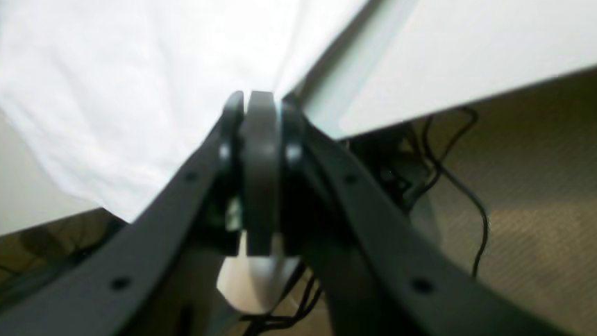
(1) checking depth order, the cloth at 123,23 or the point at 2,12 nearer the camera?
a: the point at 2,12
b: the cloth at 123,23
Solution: b
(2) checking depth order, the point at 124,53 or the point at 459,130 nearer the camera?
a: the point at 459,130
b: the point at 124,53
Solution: b
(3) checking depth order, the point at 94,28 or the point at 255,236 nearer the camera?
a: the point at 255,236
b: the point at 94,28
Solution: a
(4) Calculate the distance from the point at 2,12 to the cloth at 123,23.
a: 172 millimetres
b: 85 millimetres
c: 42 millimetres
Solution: b
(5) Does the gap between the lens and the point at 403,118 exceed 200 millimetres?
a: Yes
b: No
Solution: b
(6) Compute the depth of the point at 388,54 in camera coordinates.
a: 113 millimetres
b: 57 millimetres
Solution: a
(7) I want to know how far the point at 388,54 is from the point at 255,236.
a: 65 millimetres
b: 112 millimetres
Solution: a
